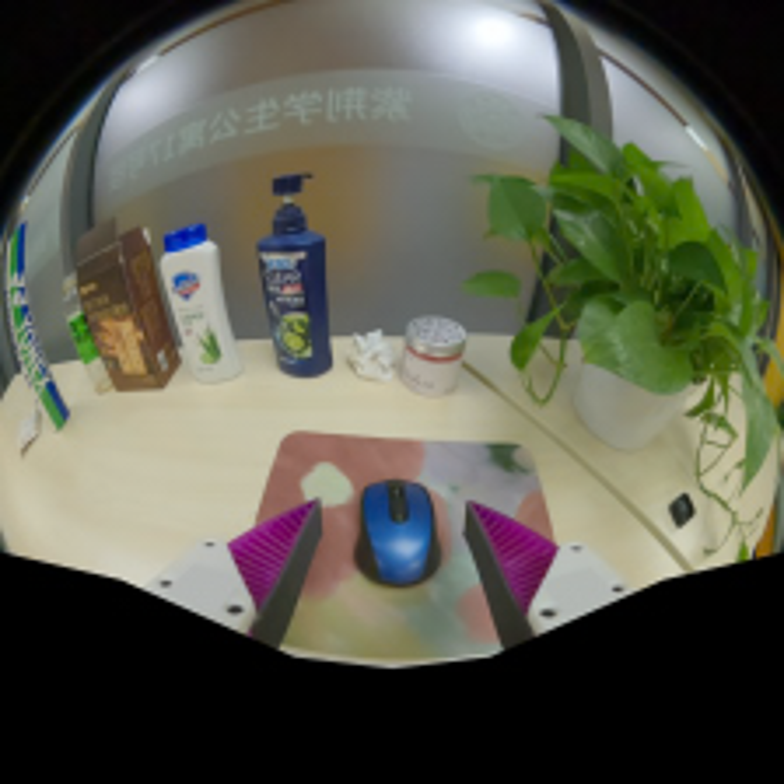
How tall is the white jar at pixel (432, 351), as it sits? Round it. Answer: 3 in
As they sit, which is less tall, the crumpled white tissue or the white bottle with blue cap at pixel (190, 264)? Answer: the crumpled white tissue
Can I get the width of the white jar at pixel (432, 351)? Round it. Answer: 3 in
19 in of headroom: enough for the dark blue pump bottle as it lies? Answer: yes
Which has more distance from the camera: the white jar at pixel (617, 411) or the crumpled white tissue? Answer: the crumpled white tissue
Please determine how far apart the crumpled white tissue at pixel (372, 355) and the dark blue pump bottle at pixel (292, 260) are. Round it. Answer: 6 in
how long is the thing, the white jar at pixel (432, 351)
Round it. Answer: 4 in
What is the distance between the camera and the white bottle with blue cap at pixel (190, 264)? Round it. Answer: 10 in
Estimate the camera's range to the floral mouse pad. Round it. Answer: 7 in
